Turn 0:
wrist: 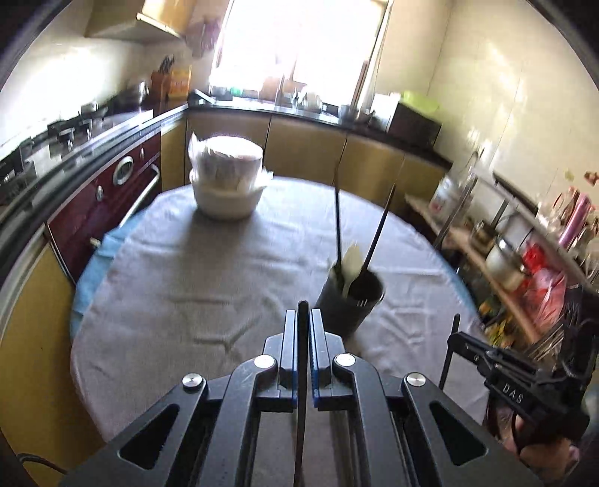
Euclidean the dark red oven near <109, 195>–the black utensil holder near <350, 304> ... 546 millimeters.
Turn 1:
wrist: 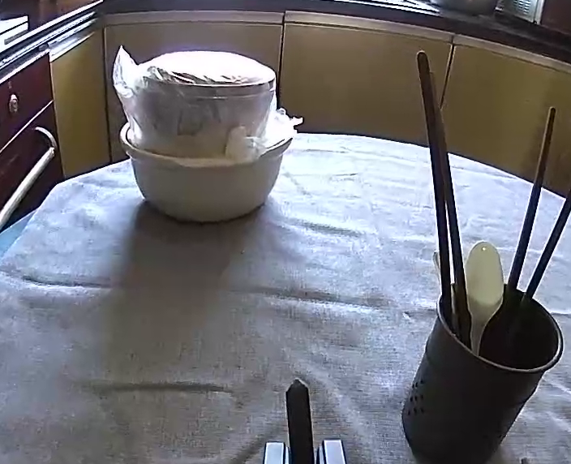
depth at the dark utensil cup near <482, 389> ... 250 millimeters.
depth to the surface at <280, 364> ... 363 millimeters.
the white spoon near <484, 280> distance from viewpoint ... 294 millimeters.
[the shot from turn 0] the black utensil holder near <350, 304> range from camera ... 270 millimeters.
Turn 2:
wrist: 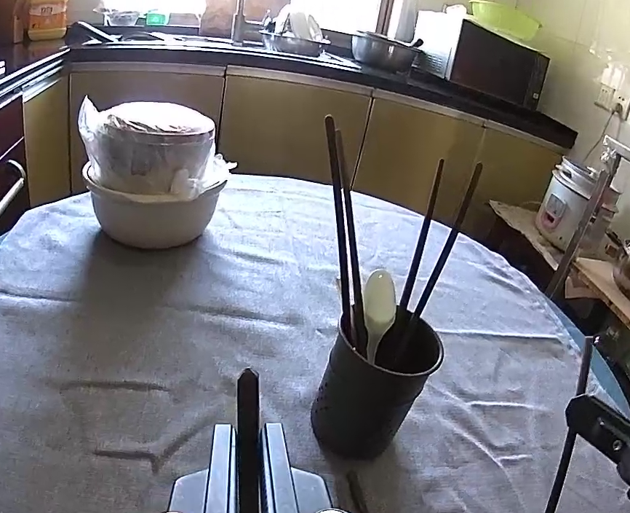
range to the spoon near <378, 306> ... 341 millimeters.
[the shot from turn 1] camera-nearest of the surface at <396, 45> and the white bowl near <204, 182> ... The white bowl near <204, 182>.
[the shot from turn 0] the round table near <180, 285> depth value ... 339 millimeters.
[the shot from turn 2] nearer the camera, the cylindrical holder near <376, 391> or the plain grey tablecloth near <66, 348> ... The cylindrical holder.
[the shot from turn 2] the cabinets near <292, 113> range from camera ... 1239 millimeters.
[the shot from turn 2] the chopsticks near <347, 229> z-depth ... 306 millimeters.
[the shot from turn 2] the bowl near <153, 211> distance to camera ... 475 millimeters.
